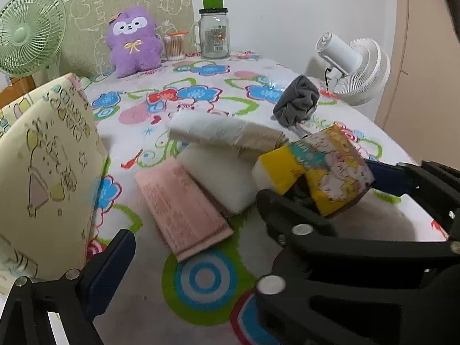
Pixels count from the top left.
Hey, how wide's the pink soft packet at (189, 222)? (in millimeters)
38 mm, roughly.
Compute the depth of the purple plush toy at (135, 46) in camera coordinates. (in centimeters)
Roughly 40.3 cm.
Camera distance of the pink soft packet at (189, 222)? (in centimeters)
Its depth is about 13.1 cm.
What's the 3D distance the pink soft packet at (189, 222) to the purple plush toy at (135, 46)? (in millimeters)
I'd say 467 mm.
